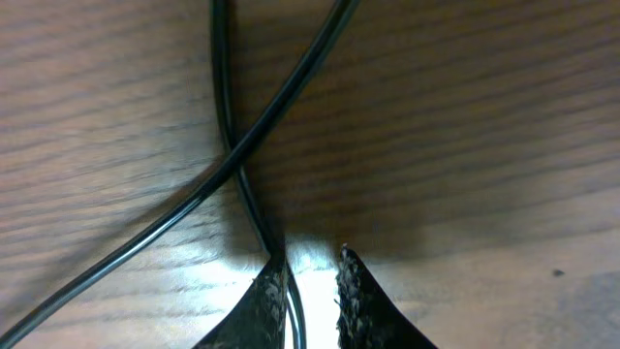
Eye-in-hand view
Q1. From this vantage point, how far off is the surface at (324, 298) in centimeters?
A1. 10.7 centimetres

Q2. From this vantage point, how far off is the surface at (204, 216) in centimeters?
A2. 10.0 centimetres

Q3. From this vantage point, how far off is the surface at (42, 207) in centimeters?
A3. 9.9 centimetres

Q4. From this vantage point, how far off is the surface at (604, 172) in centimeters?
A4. 9.6 centimetres

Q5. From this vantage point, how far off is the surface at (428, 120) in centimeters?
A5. 9.2 centimetres

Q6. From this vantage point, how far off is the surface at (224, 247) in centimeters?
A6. 10.2 centimetres

